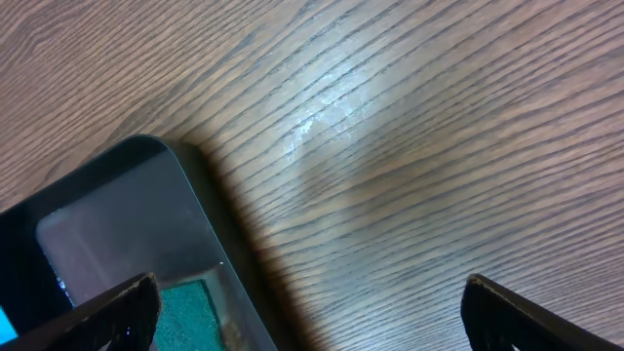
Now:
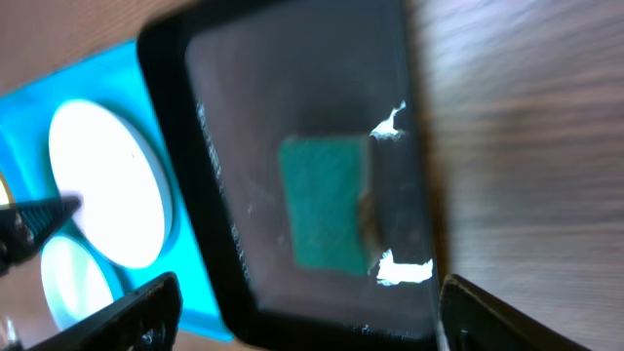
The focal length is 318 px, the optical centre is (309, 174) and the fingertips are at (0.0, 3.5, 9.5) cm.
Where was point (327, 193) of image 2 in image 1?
[193, 331]
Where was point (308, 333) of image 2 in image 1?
out of view
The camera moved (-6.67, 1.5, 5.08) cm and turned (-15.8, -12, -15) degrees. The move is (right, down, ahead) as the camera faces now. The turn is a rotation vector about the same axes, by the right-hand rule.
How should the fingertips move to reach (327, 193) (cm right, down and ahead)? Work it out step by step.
Same point in image 1: (193, 331)
Lens distortion: small
Without the rotation = (193, 331) rotated by (15.8, 12, 15) degrees = (249, 206)
Disparity in x = 249 - 327 = -78 px
Pixels from centre = 249 - 309 = -60 px
Depth = (focal length * move right - pixels from centre * move ahead) / disparity = (318 * (-6.67) - (-60) * 5.08) / (-78) = (-2121.06 - (-304.8)) / (-78) = -1816.26 / (-78) = 23.3 cm
Right of the camera = (x - centre x) * depth / focal length = (327 - 309) * 23.3 / 318 = 1.3 cm
Down from the camera = (y - centre y) * depth / focal length = (193 - 174) * 23.3 / 318 = 1.4 cm
Offset = (right, down, depth) - fingertips = (1.3, 1.4, 23.3) - (0.0, 3.5, 9.5) = (1.3, -2.1, 13.8) cm
Is that point where the fingertips would close? no
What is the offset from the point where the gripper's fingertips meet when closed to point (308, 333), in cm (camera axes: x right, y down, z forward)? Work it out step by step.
Same point in image 1: out of view, so can't triangulate
Estimated depth ~ 27.8 cm
Right of the camera ~ -0.1 cm
Down from the camera ~ 14.1 cm
Offset = (right, down, depth) - fingertips = (-0.1, 14.1, 27.8) - (0.0, 3.5, 9.5) = (-0.1, 10.6, 18.3) cm
Is that point where the fingertips would close? no
